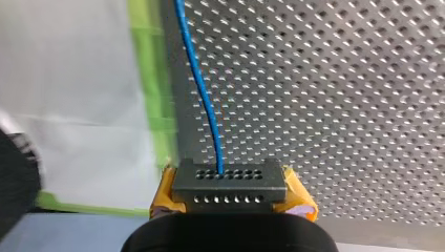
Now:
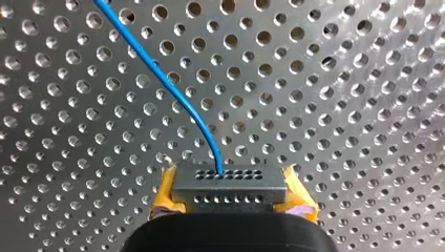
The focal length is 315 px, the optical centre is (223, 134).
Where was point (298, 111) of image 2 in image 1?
[376, 147]
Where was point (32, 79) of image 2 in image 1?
[239, 118]
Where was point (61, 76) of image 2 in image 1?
[255, 118]
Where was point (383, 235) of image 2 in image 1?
[417, 217]
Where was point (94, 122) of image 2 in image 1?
[264, 140]
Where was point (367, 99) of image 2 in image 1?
[417, 146]
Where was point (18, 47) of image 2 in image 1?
[238, 105]
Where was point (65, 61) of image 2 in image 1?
[259, 113]
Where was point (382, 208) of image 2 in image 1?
[418, 202]
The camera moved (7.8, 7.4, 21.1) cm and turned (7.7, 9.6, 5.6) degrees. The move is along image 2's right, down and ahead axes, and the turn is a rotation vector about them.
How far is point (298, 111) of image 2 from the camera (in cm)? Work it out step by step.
In image 1: (376, 147)
Lens distortion: small
With the camera's turn undone = (376, 147) rotated by (-7.7, -9.6, -5.6) degrees = (319, 176)
Parallax in y = 176 − 111 = 65 px
Pixels from centre = 176 − 134 = 42 px
Depth = (focal length × move down − pixels from centre × move ahead) ÷ parallax = (315 × 7.4 − 42 × 21.1) ÷ 65 = (2331 − 886.2) ÷ 65 = 1444.8 ÷ 65 = 22.2 cm
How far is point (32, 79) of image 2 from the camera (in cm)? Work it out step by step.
In image 1: (239, 118)
Lens distortion: small
With the camera's turn undone = (239, 118) rotated by (-7.7, -9.6, -5.6) degrees = (186, 162)
Parallax in x = 186 − 32 = 154 px
Pixels from centre = 186 − 223 = -37 px
Depth = (focal length × move right − pixels from centre × move ahead) ÷ parallax = (315 × 7.8 − (-37) × 21.1) ÷ 154 = (2457 − (-780.7)) ÷ 154 = 3237.7 ÷ 154 = 21.0 cm
